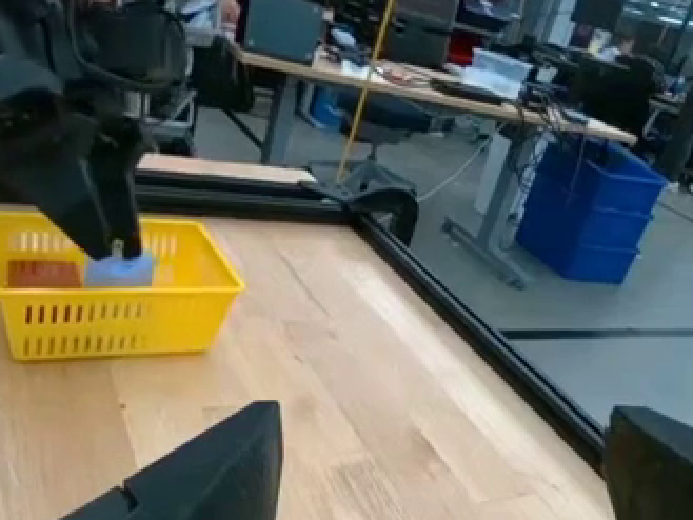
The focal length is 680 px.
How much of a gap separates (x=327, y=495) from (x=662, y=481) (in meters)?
0.318

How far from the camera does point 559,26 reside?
5005mm

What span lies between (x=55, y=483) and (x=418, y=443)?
219 millimetres

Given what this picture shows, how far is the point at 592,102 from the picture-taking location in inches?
160.92

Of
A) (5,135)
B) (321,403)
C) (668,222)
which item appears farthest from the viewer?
(668,222)

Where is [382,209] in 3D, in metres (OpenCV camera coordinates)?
(0.042, -0.057, 0.792)

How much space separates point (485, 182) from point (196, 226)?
9.796 feet

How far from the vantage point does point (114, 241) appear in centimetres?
44.3

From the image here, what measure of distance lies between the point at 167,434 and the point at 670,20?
16.582 ft

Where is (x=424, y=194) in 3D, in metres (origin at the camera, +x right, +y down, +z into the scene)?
(0.412, -0.334, 3.595)

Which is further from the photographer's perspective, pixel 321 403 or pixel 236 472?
pixel 321 403

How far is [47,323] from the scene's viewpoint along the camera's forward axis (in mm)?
407

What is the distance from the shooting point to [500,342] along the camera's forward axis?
0.570 metres

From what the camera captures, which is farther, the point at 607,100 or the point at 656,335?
the point at 607,100

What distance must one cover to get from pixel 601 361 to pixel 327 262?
7.086ft

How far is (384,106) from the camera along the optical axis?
301.4cm

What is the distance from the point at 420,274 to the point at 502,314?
7.010 feet

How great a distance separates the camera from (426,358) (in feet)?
1.805

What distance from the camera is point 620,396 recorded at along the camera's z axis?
7.651 ft

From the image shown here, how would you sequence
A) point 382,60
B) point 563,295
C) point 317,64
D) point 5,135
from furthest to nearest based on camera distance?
point 563,295 → point 382,60 → point 317,64 → point 5,135

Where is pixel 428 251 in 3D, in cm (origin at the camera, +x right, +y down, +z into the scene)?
(38.2, -3.3, 314.9)

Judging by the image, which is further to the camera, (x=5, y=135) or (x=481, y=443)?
(x=481, y=443)

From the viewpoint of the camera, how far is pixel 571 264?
3.206 m
